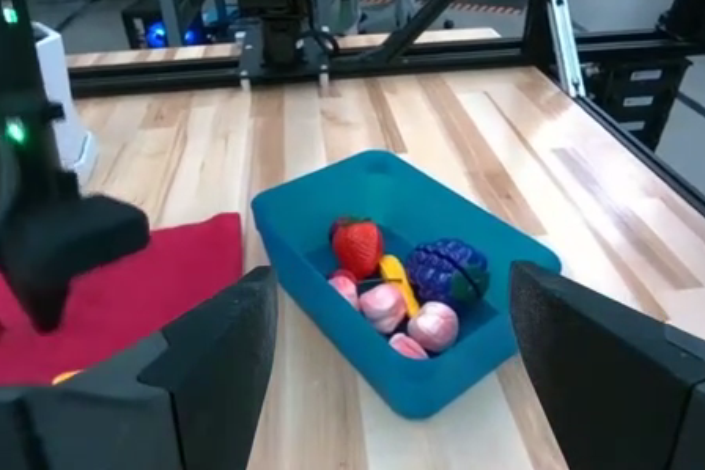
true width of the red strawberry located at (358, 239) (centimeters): 4
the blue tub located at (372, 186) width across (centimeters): 14
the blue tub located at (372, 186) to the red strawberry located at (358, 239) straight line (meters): 0.07
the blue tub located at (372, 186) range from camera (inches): 17
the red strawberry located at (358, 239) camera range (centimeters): 38
